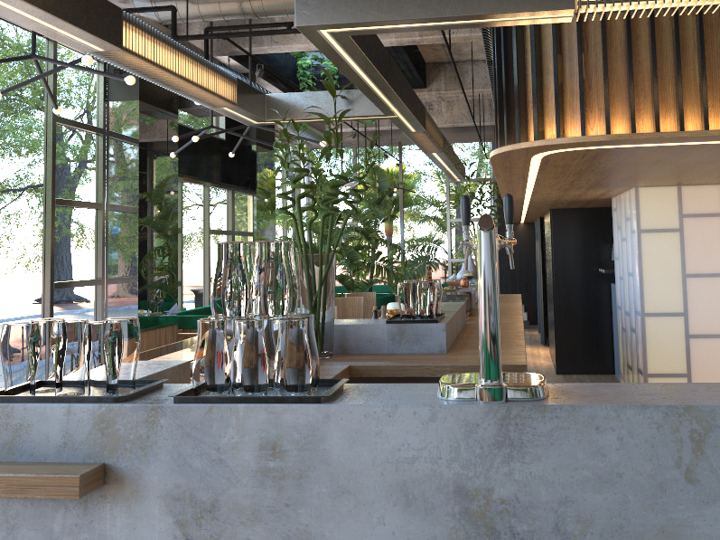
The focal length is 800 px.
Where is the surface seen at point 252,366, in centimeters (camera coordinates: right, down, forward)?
(-28, 25, 217)

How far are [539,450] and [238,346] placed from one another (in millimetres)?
817

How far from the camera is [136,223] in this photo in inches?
348

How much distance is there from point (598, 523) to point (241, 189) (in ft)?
36.9

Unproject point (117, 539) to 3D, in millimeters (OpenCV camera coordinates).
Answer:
(-622, 689, 2209)

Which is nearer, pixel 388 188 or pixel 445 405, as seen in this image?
pixel 445 405

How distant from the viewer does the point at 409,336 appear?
165 inches

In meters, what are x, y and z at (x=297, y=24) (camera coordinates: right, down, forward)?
(-0.20, -0.79, 2.54)

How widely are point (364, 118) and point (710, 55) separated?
1852 mm

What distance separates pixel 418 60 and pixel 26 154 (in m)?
5.70

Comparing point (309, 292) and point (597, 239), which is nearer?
point (309, 292)

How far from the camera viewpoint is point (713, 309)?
6131 millimetres

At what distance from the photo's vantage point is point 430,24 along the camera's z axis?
8.31ft

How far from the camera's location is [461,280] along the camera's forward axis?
748 cm

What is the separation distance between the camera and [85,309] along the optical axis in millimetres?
8664

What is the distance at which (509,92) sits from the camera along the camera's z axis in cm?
373

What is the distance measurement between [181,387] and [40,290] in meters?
5.98

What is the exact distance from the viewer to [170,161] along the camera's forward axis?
9607 mm

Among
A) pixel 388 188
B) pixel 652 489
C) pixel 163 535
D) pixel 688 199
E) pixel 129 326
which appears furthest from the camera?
pixel 388 188

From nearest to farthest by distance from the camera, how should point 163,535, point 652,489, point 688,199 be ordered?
point 652,489
point 163,535
point 688,199

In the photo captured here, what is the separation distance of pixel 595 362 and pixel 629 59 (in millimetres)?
6964

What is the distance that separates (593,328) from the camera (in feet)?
32.1
